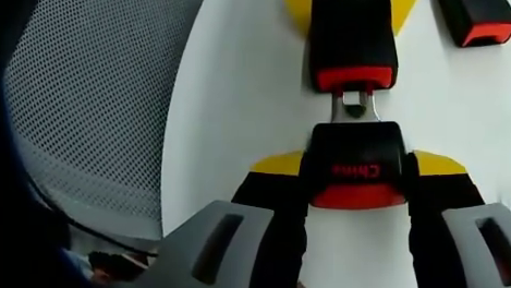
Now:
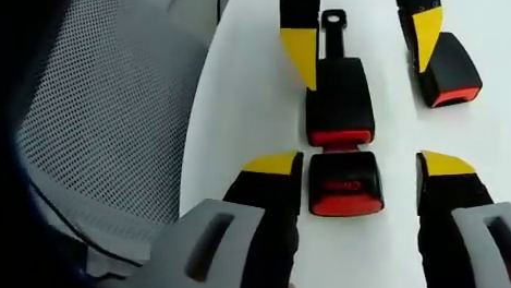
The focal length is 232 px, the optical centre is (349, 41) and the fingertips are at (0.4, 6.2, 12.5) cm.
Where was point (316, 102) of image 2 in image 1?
[324, 39]
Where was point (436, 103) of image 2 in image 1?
[466, 41]
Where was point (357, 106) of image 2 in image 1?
[375, 42]
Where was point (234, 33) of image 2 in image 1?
out of view
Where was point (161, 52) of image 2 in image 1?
[157, 7]
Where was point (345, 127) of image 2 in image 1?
[361, 63]
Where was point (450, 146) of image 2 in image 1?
[479, 93]
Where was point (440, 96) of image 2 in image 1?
[472, 31]
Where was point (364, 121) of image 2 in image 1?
[384, 58]
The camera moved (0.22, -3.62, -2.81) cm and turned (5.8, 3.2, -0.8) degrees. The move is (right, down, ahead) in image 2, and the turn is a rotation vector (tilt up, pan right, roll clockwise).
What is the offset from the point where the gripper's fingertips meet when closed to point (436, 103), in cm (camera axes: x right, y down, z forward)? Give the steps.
Match in image 1: (466, 41)
Lens distortion: too large to triangulate
Depth by eye ≈ 18.5 cm
Right of the camera ≈ 7.4 cm
Down from the camera ≈ 5.3 cm
From the fingertips = (right, down, depth) − fingertips = (7.4, 5.3, 18.5) − (0.4, 6.2, 12.5) = (7.0, -0.9, 6.0) cm
Would the fingertips close on that exact spot? no
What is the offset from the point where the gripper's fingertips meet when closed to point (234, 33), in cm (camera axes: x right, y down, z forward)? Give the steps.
Match in image 1: out of view, so can't triangulate
Depth by eye ≈ 25.1 cm
Right of the camera ≈ -13.7 cm
Down from the camera ≈ -1.0 cm
From the fingertips = (right, down, depth) − fingertips = (-13.7, -1.0, 25.1) − (0.4, 6.2, 12.5) = (-14.1, -7.2, 12.6) cm
Would the fingertips close on that exact spot? no
